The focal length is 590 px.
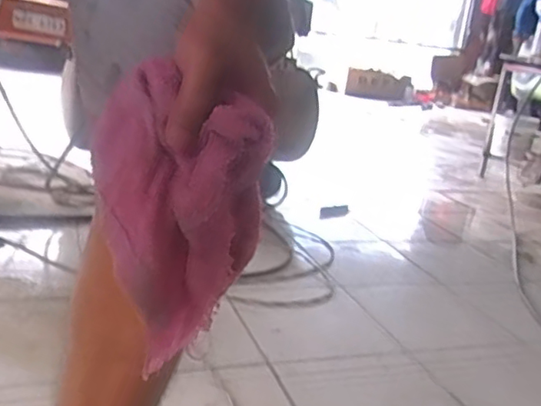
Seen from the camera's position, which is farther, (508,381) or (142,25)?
(508,381)

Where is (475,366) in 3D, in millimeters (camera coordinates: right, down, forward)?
(445, 355, 1284)

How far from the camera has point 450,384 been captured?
1.177 metres

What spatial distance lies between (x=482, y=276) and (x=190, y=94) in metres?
1.583

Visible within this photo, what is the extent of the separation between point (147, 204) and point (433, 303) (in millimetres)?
1267

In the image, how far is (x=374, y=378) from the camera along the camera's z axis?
1115mm

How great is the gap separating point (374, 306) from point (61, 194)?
1043mm

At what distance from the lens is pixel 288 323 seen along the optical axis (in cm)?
127.8

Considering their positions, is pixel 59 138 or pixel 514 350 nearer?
pixel 514 350

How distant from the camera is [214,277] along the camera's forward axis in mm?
398

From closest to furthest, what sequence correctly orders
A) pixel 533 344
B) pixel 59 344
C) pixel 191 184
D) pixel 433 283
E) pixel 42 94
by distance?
pixel 191 184, pixel 59 344, pixel 533 344, pixel 433 283, pixel 42 94

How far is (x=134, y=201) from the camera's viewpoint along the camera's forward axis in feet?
1.274

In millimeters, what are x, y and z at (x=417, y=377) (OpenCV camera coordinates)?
(285, 337, 1143)

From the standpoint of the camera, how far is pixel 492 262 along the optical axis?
6.190 ft

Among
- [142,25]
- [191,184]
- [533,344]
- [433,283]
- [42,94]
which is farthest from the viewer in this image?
[42,94]

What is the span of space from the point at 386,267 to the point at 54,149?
127.0 cm

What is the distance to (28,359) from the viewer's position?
1.053 meters

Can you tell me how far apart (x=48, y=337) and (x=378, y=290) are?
0.820 metres

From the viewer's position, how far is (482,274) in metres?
1.783

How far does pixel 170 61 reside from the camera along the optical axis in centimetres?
38.5

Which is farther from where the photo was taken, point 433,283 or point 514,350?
point 433,283

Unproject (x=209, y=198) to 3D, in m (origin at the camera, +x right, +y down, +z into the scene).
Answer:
(-0.037, -0.003, 0.354)

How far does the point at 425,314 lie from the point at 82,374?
1099 millimetres
